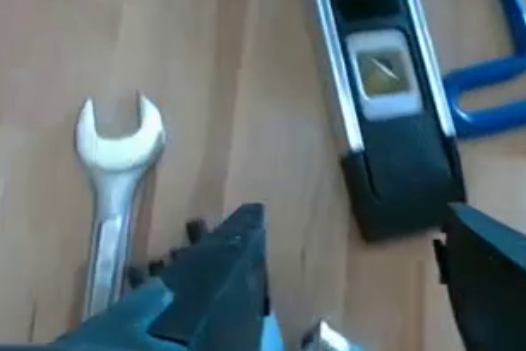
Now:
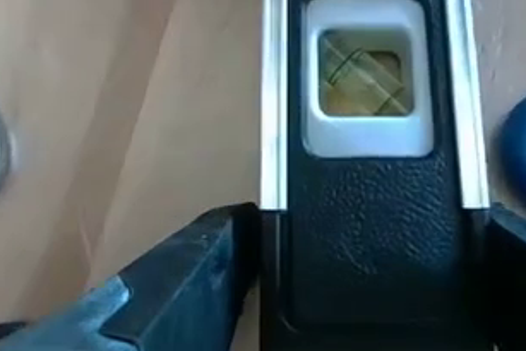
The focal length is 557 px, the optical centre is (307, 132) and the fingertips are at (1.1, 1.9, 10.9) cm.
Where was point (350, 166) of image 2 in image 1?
[388, 123]
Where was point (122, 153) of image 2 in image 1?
[230, 124]
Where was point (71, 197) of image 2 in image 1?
[205, 151]
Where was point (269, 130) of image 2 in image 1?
[346, 109]
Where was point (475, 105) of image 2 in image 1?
[440, 86]
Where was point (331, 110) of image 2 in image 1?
[369, 94]
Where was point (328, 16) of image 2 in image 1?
[359, 44]
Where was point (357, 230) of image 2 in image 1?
[398, 154]
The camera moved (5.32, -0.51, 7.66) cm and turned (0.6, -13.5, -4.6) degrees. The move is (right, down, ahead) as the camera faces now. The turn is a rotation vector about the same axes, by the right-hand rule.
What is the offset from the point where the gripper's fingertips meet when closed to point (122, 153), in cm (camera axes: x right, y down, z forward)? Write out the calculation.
Match in image 1: (230, 124)
Lens distortion: small
Corrected for the turn = (230, 124) rotated by (-0.6, 13.5, 4.6) degrees = (362, 129)
Disparity in x = 362 - 122 = 240 px
Pixels from centre = 362 - 307 = 55 px
Depth = (focal length * move right - pixels from centre * move ahead) / disparity = (557 * 5.32 - 55 * 7.66) / 240 = (2963.24 - 421.3) / 240 = 2541.94 / 240 = 10.6 cm
Right of the camera = (x - centre x) * depth / focal length = (122 - 307) * 10.6 / 557 = -3.5 cm
Down from the camera = (y - centre y) * depth / focal length = (153 - 132) * 10.6 / 557 = 0.4 cm
Offset = (right, down, depth) - fingertips = (-3.5, 0.4, 10.6) - (1.1, 1.9, 10.9) = (-4.6, -1.5, -0.3) cm
Between the fingers? maybe
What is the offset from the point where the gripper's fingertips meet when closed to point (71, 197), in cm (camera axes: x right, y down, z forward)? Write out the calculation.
Match in image 1: (205, 151)
Lens distortion: small
Corrected for the turn = (205, 151) rotated by (-0.6, 13.5, 4.6) degrees = (336, 154)
Disparity in x = 336 - 71 = 265 px
Pixels from centre = 336 - 307 = 29 px
Depth = (focal length * move right - pixels from centre * move ahead) / disparity = (557 * 5.32 - 29 * 7.66) / 265 = (2963.24 - 222.14) / 265 = 2741.1 / 265 = 10.3 cm
Right of the camera = (x - centre x) * depth / focal length = (71 - 307) * 10.3 / 557 = -4.4 cm
Down from the camera = (y - centre y) * depth / focal length = (197 - 132) * 10.3 / 557 = 1.2 cm
Offset = (right, down, depth) - fingertips = (-4.4, 1.2, 10.3) - (1.1, 1.9, 10.9) = (-5.5, -0.7, -0.6) cm
Between the fingers? no
